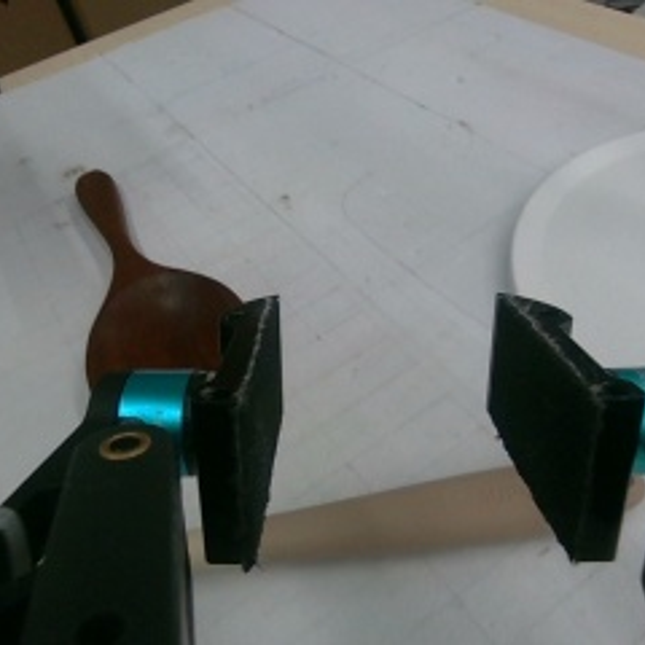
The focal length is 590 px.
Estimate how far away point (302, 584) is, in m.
0.191
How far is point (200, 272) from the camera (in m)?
0.300
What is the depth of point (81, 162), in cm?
39.4
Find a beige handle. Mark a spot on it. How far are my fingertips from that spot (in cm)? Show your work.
Where the fingertips would meet: at (374, 355), depth ≈ 11.2 cm
Beige handle: at (471, 509), depth ≈ 18.1 cm
Forward = object depth - fingertip depth = 18.1 - 11.2 = 6.9 cm
Right of the fingertips ≈ 3.5 cm
Down from the fingertips ≈ 5.2 cm
Distance = sqrt(forward^2 + right^2 + down^2) = sqrt(6.9^2 + 3.5^2 + 5.2^2) = 9.3 cm
